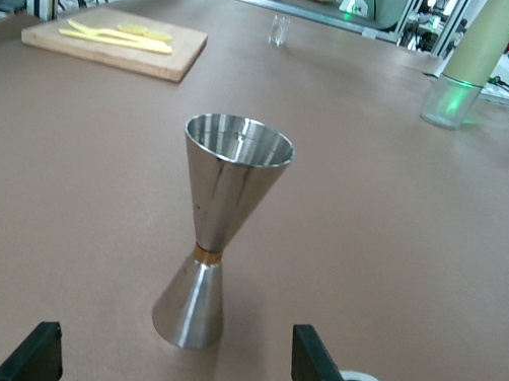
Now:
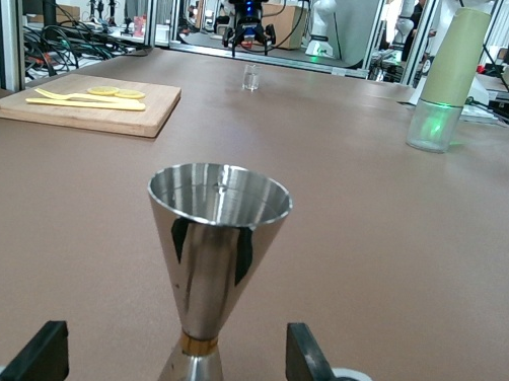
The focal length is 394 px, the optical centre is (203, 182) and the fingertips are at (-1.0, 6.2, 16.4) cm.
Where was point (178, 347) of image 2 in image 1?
[191, 256]
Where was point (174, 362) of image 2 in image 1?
[187, 268]
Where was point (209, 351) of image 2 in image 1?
[215, 262]
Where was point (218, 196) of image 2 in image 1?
[237, 142]
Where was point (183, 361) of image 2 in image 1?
[194, 267]
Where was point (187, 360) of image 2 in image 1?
[197, 266]
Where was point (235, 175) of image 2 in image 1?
[253, 128]
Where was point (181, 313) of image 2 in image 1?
[198, 230]
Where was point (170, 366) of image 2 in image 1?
[183, 271]
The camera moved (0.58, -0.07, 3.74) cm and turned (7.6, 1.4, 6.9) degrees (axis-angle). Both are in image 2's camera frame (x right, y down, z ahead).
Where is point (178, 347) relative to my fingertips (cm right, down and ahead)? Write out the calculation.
Match in image 1: (191, 256)
Lens distortion: small
With the camera's turn undone = (191, 256) rotated by (-7.6, -1.4, -6.9) degrees = (193, 313)
Parallax in y = 313 − 347 = -34 px
Pixels from centre = 313 − 182 = 131 px
Depth = (focal length × move down − pixels from centre × move ahead) ÷ parallax = (394 × (-0.07) − 131 × 3.74) ÷ (-34) = (-27.58 − 489.94) ÷ (-34) = -517.52 ÷ (-34) = 15.2 cm
Right of the camera = (x − centre x) × depth ÷ focal length = (178 − 203) × 15.2 ÷ 394 = -1.0 cm
Down from the camera = (y − centre y) × depth ÷ focal length = (347 − 182) × 15.2 ÷ 394 = 6.4 cm
Offset = (right, down, depth) − fingertips = (-1.0, 6.4, 15.2) − (-1.0, 6.2, 16.4) = (0.0, 0.2, -1.2) cm
If I closed now, would that point be between the fingertips? yes
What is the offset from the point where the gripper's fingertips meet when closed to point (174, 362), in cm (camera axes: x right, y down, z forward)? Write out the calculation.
Match in image 1: (187, 268)
Lens distortion: small
With the camera's turn undone = (187, 268) rotated by (-7.6, -1.4, -6.9) degrees = (191, 327)
Parallax in y = 327 − 362 = -35 px
Pixels from centre = 327 − 182 = 145 px
Depth = (focal length × move down − pixels from centre × move ahead) ÷ parallax = (394 × (-0.07) − 145 × 3.74) ÷ (-35) = (-27.58 − 542.3) ÷ (-35) = -569.88 ÷ (-35) = 16.3 cm
Right of the camera = (x − centre x) × depth ÷ focal length = (174 − 203) × 16.3 ÷ 394 = -1.2 cm
Down from the camera = (y − centre y) × depth ÷ focal length = (362 − 182) × 16.3 ÷ 394 = 7.4 cm
Offset = (right, down, depth) − fingertips = (-1.2, 7.4, 16.3) − (-1.0, 6.2, 16.4) = (-0.2, 1.2, -0.1) cm
If I closed now, would that point be between the fingertips? maybe
